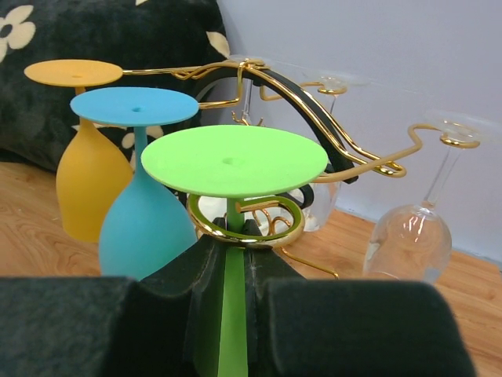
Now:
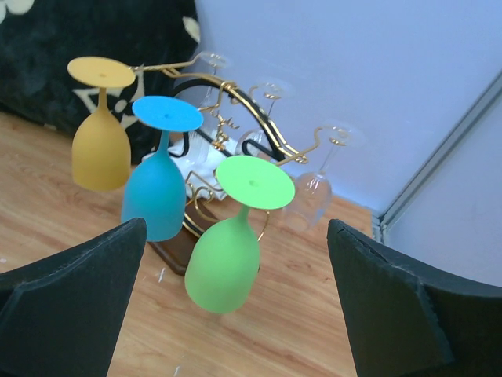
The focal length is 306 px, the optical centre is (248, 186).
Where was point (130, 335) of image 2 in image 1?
out of view
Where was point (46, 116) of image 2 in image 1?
[53, 162]
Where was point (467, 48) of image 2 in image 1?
out of view
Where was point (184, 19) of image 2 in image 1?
[208, 33]
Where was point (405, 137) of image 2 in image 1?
out of view
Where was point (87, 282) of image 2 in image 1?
on the gripper
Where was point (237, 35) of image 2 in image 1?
[275, 44]
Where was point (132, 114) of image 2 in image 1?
hidden
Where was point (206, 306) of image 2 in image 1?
out of view
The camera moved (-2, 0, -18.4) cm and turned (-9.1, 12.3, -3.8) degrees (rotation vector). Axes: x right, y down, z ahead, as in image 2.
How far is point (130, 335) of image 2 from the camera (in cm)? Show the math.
Match in image 1: out of view, so can't triangulate
Estimated depth ≈ 40.6 cm
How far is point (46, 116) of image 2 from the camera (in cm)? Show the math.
Match in image 1: (53, 162)
Lens distortion: small
Corrected for the turn = (53, 162) rotated by (9.1, -12.3, 3.8) degrees = (-61, 84)
Parallax in x = -61 − 46 = -107 px
Pixels from centre = -61 − 248 = -309 px
Depth = (focal length × move right − pixels from centre × move ahead) / parallax = (306 × (-2) − (-309) × (-18.4)) / (-107) = (-612 − 5685.6) / (-107) = -6297.6 / (-107) = 58.9 cm
